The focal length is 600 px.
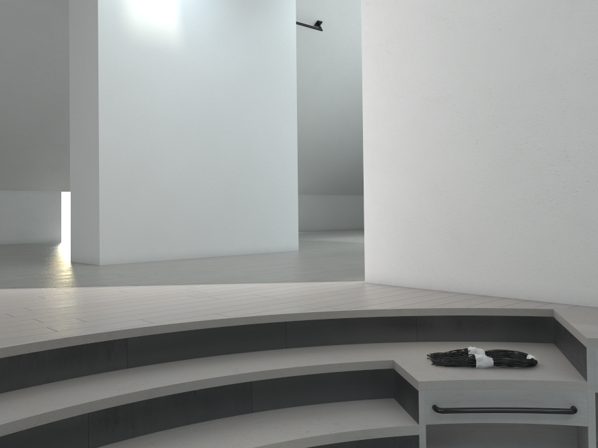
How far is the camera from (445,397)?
7.94 feet

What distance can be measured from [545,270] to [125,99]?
14.4 feet

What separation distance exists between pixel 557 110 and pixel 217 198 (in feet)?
14.0

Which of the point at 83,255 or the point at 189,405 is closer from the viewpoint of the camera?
the point at 189,405

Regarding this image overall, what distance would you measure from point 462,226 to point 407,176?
0.52 m

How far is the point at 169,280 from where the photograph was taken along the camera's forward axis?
14.8 ft

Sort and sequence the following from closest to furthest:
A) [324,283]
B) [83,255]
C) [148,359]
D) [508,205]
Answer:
[148,359]
[508,205]
[324,283]
[83,255]

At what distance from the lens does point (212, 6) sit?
21.9 feet

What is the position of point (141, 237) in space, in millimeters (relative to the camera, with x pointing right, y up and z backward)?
(-1620, -141, -6115)

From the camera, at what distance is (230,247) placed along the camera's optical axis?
690cm

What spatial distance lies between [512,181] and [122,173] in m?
3.94

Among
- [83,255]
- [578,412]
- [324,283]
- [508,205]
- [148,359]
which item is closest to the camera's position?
[578,412]

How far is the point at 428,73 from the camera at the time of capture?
379 centimetres

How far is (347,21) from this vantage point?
10091mm

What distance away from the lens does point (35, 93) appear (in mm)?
8521

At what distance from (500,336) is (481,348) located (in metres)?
0.20

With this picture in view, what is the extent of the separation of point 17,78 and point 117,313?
642cm

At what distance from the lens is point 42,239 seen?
10424 millimetres

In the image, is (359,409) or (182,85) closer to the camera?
(359,409)

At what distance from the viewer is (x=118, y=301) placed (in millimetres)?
3468

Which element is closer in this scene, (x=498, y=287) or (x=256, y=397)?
(x=256, y=397)

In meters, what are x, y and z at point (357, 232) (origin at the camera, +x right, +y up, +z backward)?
(1.33, -0.19, -13.62)

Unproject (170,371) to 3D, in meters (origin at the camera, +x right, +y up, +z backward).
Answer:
(-0.55, -0.63, -2.58)
